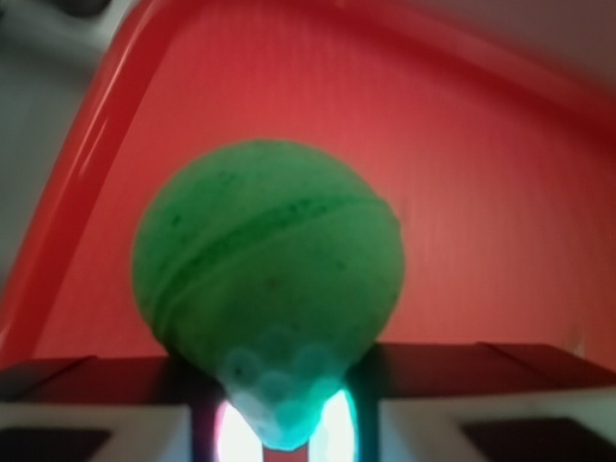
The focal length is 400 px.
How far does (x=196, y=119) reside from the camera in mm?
207

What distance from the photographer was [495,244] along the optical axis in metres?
0.205

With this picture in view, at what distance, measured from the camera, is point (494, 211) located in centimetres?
20.6

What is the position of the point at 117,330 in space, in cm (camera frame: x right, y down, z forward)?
(-10.4, 5.5, 20.5)

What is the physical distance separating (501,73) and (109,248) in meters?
0.226

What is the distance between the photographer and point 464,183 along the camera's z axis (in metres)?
0.206

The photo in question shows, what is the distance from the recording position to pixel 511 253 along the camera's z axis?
0.673 feet

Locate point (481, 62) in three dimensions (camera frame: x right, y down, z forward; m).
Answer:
(0.089, -0.086, 0.205)

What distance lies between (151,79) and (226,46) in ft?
0.147

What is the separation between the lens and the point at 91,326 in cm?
20.6

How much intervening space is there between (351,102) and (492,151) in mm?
76

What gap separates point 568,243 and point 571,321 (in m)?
0.040

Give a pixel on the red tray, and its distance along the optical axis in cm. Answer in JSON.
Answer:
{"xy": [529, 184], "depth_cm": 20.6}

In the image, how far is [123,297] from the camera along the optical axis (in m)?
0.206

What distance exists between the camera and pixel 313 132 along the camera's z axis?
20.7cm

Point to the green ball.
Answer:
(266, 260)
